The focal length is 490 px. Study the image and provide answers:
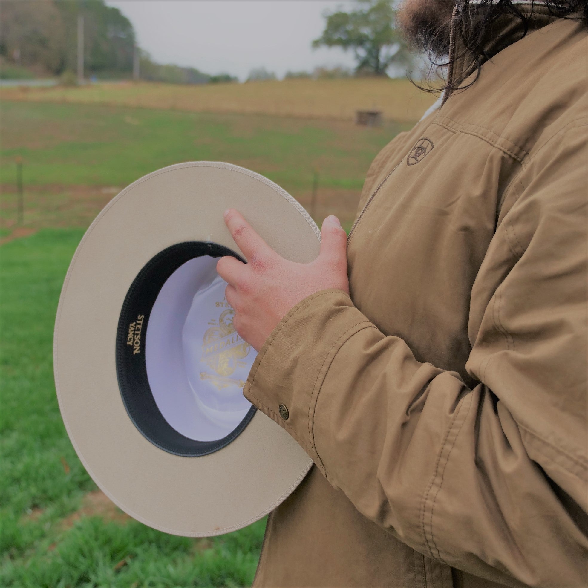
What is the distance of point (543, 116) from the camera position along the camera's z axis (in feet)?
2.14

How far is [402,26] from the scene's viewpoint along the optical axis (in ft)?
3.43

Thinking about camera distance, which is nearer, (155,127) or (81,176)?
(81,176)

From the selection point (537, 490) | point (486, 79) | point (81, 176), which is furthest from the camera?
point (81, 176)

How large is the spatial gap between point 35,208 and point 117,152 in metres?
5.71

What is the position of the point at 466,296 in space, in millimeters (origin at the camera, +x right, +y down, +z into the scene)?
(254, 4, 727)

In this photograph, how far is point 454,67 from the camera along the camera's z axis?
87 centimetres

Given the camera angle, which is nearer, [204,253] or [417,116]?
[204,253]

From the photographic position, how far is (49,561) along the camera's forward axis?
6.70ft

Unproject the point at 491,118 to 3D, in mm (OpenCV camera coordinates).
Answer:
(296, -263, 737)

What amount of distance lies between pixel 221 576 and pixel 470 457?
183 centimetres

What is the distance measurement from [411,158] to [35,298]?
18.3 feet

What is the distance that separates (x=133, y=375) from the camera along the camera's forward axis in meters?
1.17

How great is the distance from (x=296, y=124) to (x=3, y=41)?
882 inches

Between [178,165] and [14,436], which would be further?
[14,436]

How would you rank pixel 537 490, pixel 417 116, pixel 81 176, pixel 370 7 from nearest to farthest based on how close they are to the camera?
pixel 537 490, pixel 81 176, pixel 417 116, pixel 370 7

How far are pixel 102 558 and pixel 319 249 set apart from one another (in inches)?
72.8

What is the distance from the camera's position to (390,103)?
72.0ft

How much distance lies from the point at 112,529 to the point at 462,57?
228cm

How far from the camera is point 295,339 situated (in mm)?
761

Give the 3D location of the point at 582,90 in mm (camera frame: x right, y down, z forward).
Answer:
(370, -262, 632)

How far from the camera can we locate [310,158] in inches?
619

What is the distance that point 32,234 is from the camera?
9.31 metres
